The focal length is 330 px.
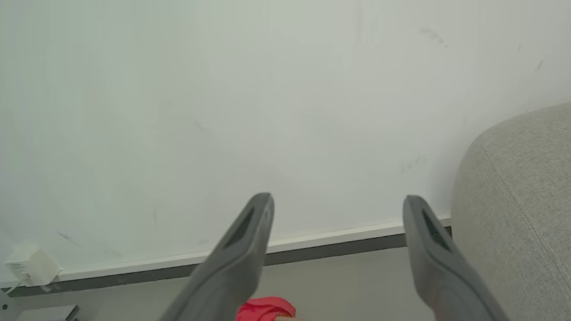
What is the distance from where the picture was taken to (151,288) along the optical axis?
2.897 feet

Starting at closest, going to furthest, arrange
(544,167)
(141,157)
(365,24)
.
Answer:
(544,167) → (365,24) → (141,157)

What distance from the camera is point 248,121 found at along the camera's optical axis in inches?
24.53

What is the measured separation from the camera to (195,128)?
0.653m

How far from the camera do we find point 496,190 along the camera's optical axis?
32.2 centimetres

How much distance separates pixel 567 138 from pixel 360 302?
472 mm

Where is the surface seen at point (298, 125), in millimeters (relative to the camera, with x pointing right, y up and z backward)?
(23, 64, -607)

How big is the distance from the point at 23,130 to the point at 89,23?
29.9cm

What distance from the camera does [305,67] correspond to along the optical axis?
552 mm

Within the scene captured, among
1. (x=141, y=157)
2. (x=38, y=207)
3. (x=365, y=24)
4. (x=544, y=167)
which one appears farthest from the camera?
(x=38, y=207)

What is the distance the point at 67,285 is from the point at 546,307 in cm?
111.9

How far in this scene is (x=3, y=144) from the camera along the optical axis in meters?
0.763

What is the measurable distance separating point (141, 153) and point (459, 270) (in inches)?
28.18

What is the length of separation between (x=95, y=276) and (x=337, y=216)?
0.678 metres

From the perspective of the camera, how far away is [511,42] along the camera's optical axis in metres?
0.462

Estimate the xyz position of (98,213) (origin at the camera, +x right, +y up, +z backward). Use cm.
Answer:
(-42.5, -12.4, -82.0)

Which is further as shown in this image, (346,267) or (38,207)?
(38,207)

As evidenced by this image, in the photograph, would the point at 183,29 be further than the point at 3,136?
No

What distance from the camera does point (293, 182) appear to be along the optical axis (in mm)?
672

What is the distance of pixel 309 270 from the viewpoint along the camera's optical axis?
74.4 centimetres

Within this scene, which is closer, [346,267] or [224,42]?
[224,42]

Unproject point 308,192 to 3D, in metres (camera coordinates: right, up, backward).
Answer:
(0.047, -0.067, -0.677)

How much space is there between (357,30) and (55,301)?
3.439 ft
